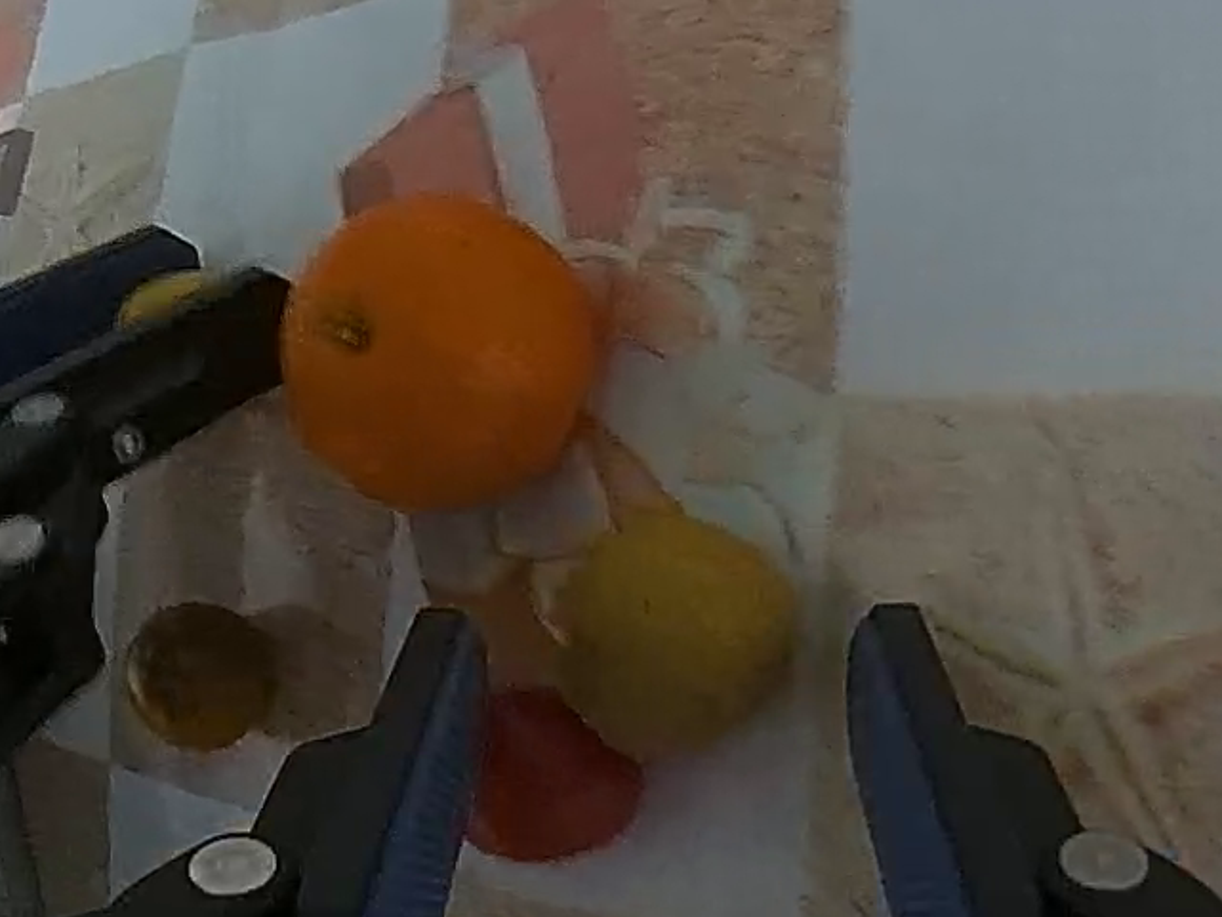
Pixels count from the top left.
> relative to the brownish small fruit located at 199,670, is the large orange located at 437,370 left or right in the picture?
Right.
> Picture-wise, does getting the large orange located at 437,370 to the brownish small fruit located at 199,670 require moving it down or up?
Down.
> Is the width of the bigger yellow fruit located at 679,630 shorter than 1 cm?
No.
